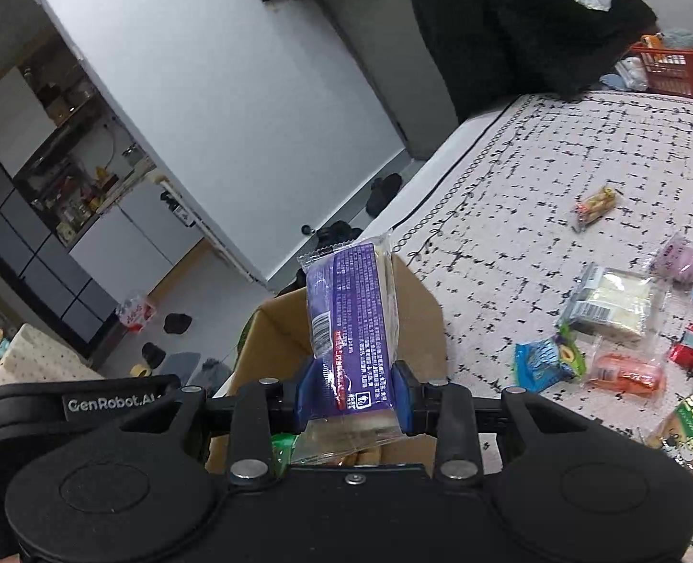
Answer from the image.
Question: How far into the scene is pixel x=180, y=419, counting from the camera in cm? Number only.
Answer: 7.3

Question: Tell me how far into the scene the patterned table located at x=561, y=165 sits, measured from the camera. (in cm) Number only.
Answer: 34.6

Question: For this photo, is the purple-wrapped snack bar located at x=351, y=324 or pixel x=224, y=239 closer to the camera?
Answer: purple-wrapped snack bar located at x=351, y=324

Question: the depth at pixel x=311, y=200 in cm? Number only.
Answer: 140.4

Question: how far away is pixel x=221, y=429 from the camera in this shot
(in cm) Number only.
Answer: 8.8

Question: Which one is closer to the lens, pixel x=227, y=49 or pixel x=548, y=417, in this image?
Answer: pixel x=548, y=417

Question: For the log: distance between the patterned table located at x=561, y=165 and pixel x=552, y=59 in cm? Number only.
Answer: 20.4

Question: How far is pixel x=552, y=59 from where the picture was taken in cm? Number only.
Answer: 38.6

